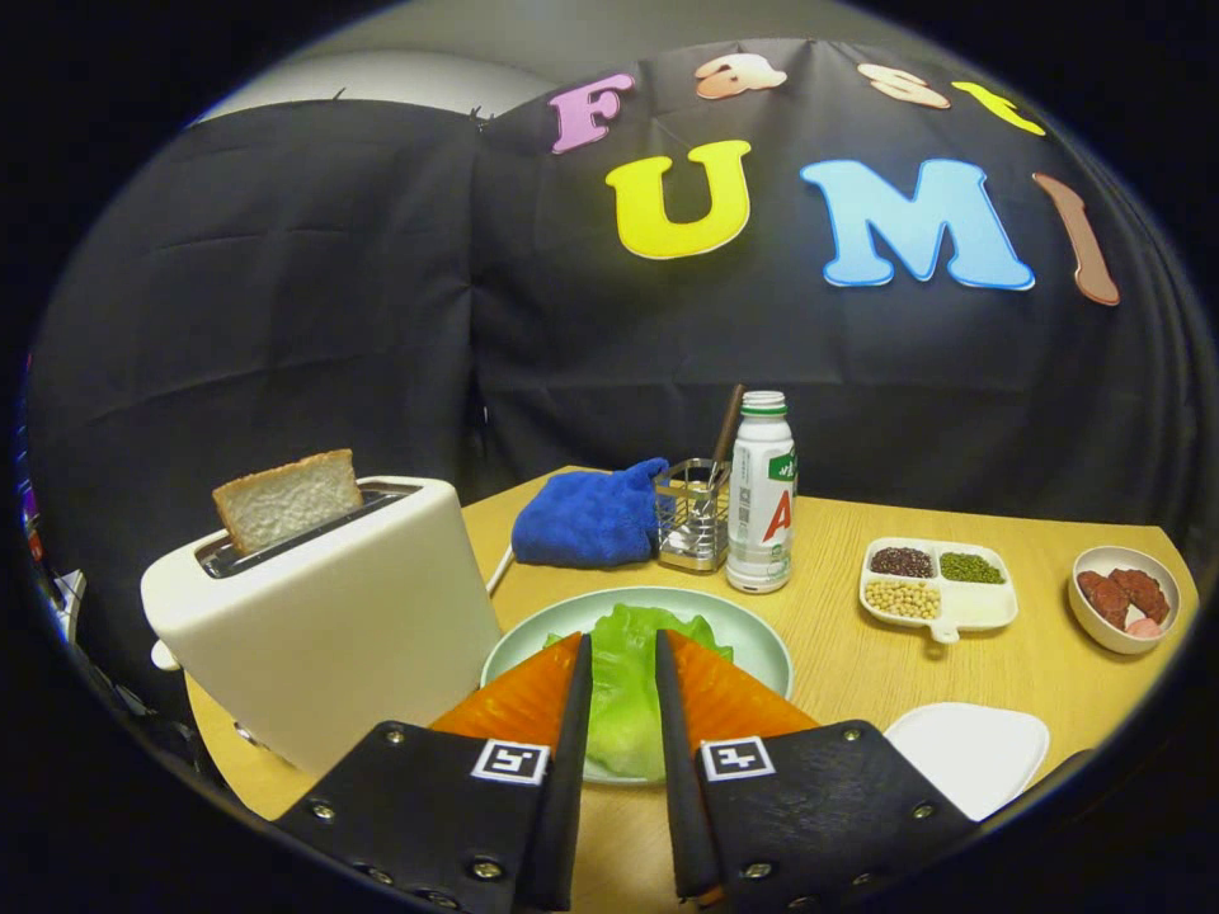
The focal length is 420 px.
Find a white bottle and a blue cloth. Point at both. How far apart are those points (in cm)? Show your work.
White bottle: at (761, 495), depth ~ 34.3 cm
Blue cloth: at (588, 518), depth ~ 45.4 cm
Gap across the image ~ 16.2 cm
Depth gap = 45.4 - 34.3 = 11.1 cm
Distance = sqrt(gap across the image**2 + depth gap**2) = sqrt(16.2**2 + 11.1**2) = 19.6 cm
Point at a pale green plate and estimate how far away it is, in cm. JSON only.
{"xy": [758, 635], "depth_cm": 26.9}
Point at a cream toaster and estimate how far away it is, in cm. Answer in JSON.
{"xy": [338, 622], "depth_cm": 15.2}
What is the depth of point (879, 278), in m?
0.507
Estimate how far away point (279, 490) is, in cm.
18.3
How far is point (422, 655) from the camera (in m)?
0.202
